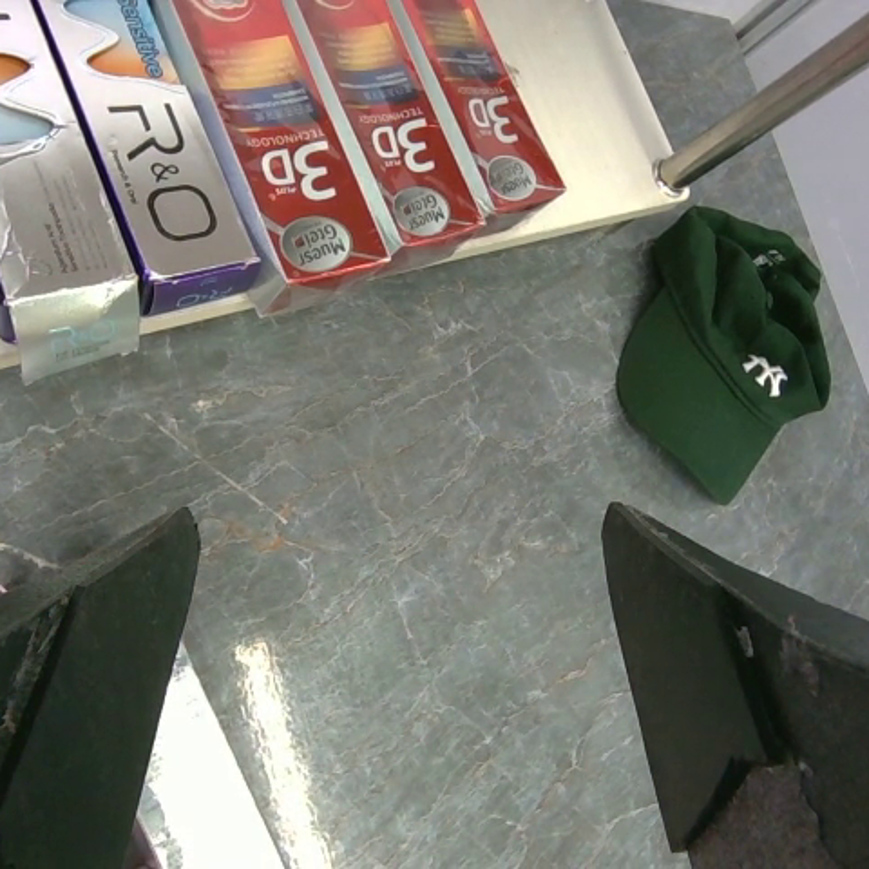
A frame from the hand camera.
Prompt: Could you tell me how far to the left or right the red toothpaste box at x=353, y=35 is from the fingers in millimetres?
Response: 24 to the left

Prompt: Tell me how far into the scene the green cap at x=725, y=357 sits, measured from the camera. Measure in millimetres.
Response: 515

Prompt: What is the distance between the camera and the red toothpaste box at x=353, y=35 in millimetres?
Response: 351

Prompt: How far do the fingertips need to slide left or right to match up with the green cap at x=725, y=357 in millimetres?
Response: 235 to the right

